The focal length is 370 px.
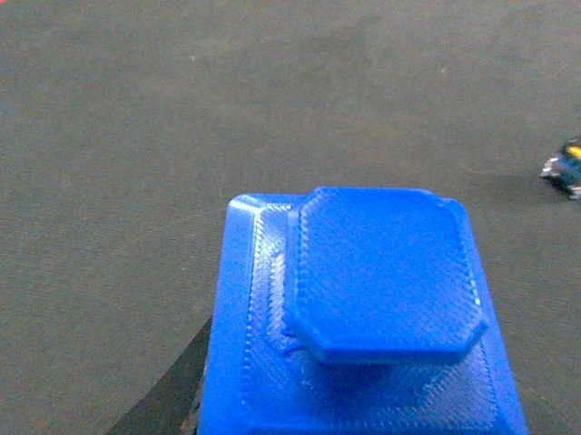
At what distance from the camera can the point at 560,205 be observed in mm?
270

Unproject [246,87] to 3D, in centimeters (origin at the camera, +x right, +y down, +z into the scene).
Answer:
(-5.3, -13.9, 36.3)

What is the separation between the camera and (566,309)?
0.727 feet

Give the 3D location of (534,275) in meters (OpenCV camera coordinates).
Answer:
(0.150, 0.032, 0.235)

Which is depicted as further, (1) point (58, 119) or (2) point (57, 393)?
(1) point (58, 119)

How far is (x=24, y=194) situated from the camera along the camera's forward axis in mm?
271

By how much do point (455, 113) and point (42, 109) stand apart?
38.4cm

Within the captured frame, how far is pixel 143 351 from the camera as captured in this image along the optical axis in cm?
20.3

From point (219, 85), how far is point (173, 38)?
0.391ft

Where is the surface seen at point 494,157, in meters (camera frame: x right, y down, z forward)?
(0.161, -0.058, 0.304)

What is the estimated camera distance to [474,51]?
1.389 feet

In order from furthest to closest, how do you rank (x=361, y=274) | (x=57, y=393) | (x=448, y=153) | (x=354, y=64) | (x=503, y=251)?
(x=354, y=64) > (x=448, y=153) > (x=503, y=251) > (x=57, y=393) > (x=361, y=274)

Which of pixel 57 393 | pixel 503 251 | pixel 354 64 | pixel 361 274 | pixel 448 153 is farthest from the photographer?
pixel 354 64

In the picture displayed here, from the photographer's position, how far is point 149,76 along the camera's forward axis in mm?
373

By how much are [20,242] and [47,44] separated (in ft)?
0.953

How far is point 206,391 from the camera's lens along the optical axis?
0.057 meters

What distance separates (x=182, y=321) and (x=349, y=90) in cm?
27.3

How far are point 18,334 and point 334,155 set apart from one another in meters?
0.243

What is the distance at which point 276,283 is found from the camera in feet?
0.212

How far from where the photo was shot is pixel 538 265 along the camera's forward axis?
0.240m

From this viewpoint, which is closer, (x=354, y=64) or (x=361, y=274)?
(x=361, y=274)

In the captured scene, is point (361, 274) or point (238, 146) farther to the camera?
point (238, 146)

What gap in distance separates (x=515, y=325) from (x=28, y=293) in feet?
0.959
